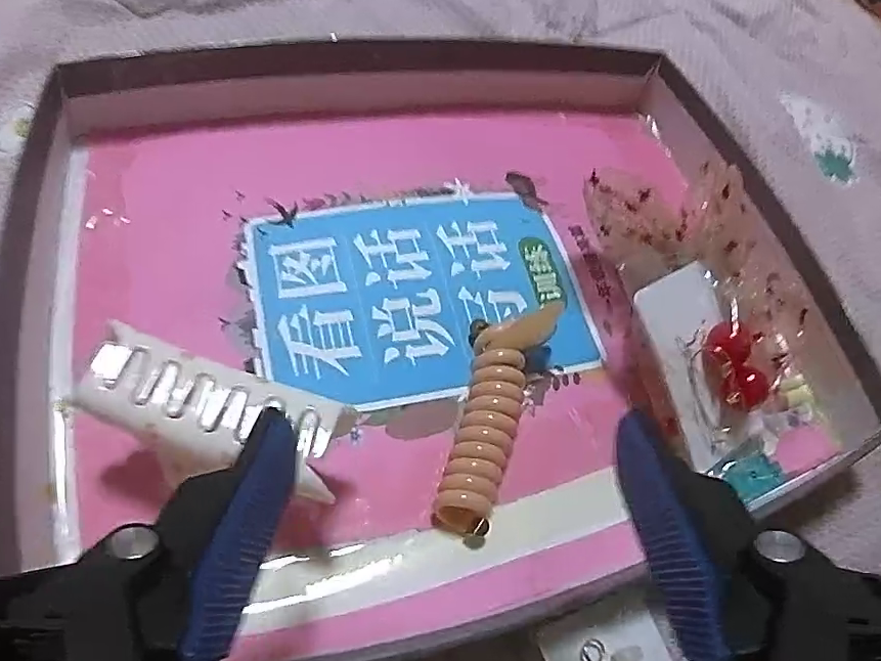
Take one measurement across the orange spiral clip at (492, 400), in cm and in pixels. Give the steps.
True size ≈ 7.3 cm
Edges: (448, 529), (523, 313)
Size in pixels = √((523 − 448)² + (529 − 313)²) = 229 px
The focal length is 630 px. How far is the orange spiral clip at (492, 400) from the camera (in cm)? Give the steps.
Distance = focal length × true size / size in pixels = 630 × 7.3 / 229 = 20.1 cm
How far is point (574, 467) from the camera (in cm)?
20.1
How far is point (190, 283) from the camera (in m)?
0.211
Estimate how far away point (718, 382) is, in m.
0.210
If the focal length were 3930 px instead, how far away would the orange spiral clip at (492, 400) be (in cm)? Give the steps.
Distance = focal length × true size / size in pixels = 3930 × 7.3 / 229 = 125.3 cm
